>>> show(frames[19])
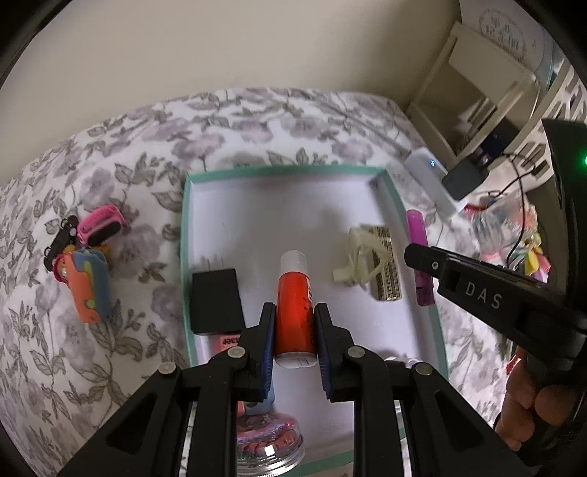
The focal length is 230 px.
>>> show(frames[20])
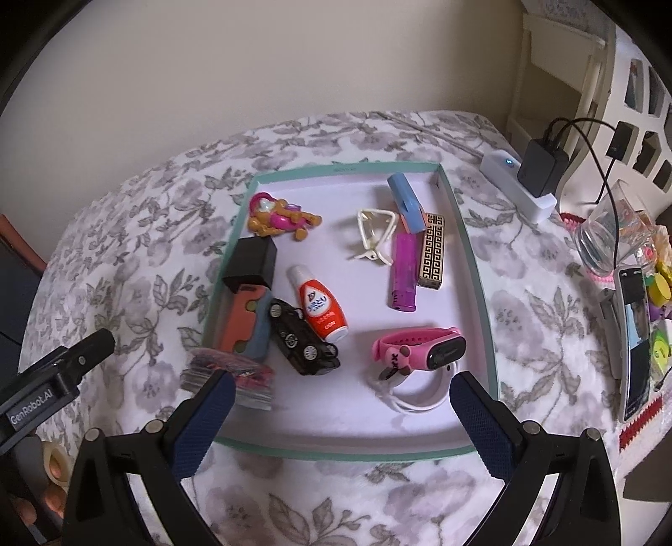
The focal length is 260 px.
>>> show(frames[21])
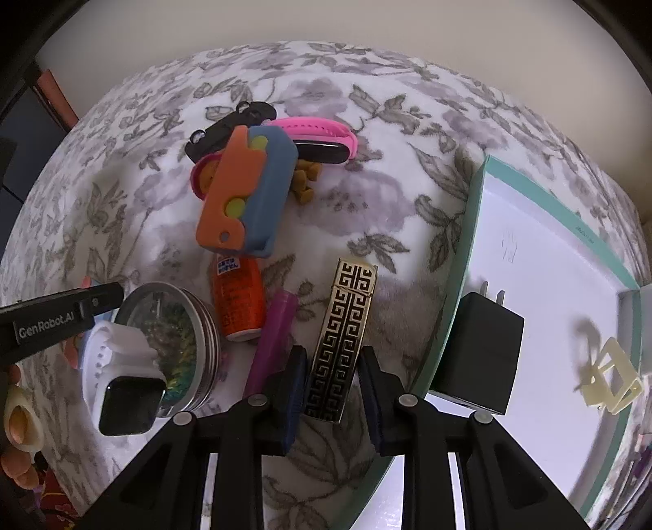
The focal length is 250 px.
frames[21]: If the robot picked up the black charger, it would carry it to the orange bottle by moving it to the left in the frame.
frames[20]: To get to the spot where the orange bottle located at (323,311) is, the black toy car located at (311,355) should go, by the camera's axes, 0.7cm to the right, 2.9cm up and 2.6cm forward.
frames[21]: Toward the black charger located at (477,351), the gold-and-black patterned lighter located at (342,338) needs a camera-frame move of 5.9cm to the right, 0.5cm down and 1.9cm back.
